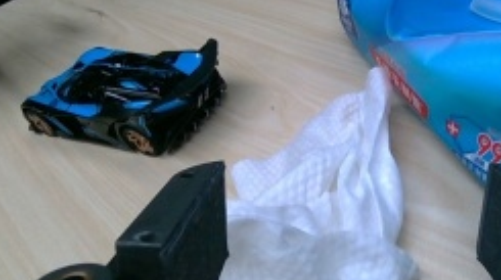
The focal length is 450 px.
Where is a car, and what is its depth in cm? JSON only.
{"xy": [131, 101], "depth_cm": 24.1}
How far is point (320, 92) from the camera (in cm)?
25.1
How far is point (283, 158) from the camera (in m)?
0.210
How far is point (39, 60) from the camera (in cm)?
38.3
